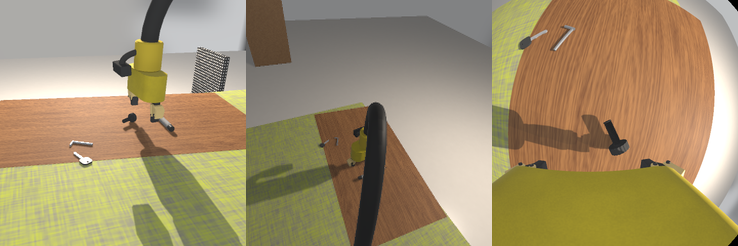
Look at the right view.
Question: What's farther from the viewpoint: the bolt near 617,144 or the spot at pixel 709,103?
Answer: spot at pixel 709,103

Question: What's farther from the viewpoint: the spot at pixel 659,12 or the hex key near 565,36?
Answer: spot at pixel 659,12

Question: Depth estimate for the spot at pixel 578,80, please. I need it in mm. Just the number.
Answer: 127

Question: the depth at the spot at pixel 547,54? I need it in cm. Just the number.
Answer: 11.5

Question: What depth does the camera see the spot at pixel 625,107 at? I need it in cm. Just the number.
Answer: 14.0

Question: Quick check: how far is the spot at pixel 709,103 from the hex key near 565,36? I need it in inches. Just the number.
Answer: 11.0

